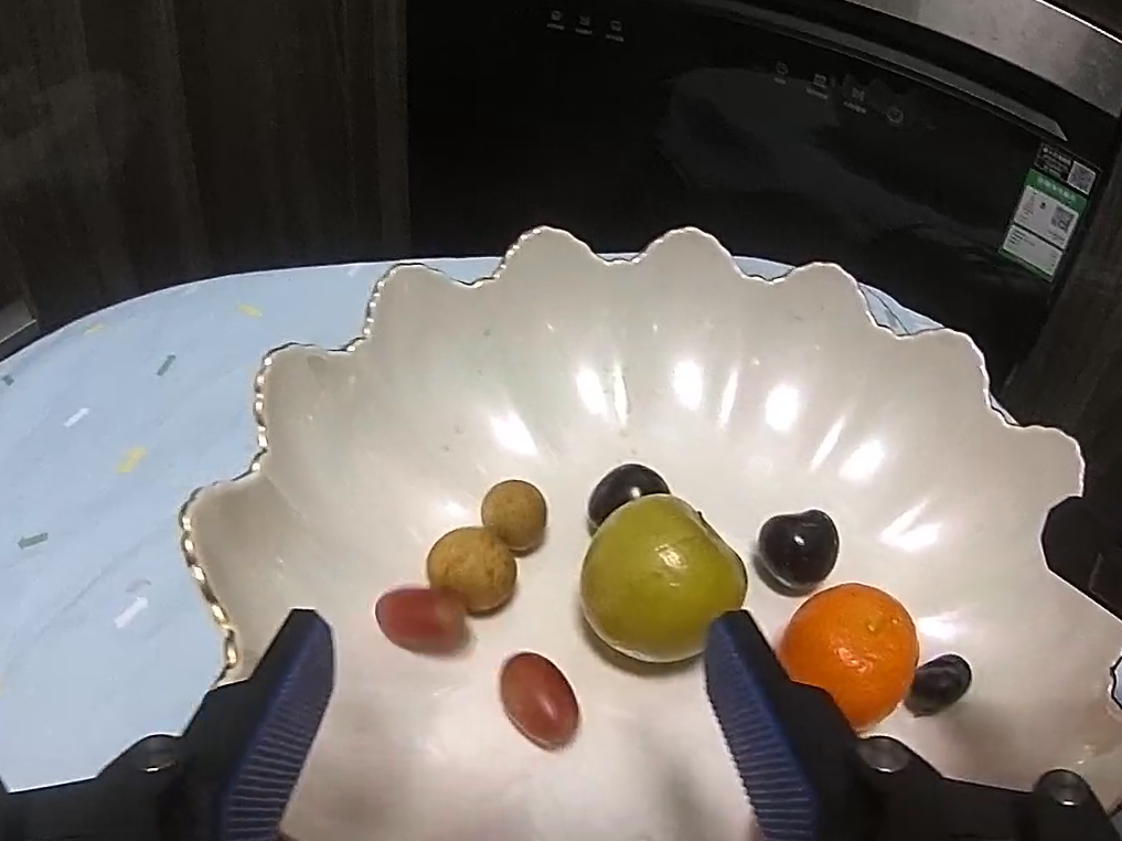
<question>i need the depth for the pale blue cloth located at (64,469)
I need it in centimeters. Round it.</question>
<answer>Close to 25 cm.</answer>
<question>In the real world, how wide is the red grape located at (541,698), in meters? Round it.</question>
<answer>Looks like 0.02 m.</answer>
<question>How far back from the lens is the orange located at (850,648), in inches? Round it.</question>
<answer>7 in or so.</answer>
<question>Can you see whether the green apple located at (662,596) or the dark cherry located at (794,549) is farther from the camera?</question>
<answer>The dark cherry is deeper.</answer>
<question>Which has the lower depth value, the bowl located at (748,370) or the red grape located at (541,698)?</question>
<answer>The closer one is the red grape.</answer>
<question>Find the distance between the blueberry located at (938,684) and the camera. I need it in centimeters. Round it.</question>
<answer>I'd say 17 cm.</answer>
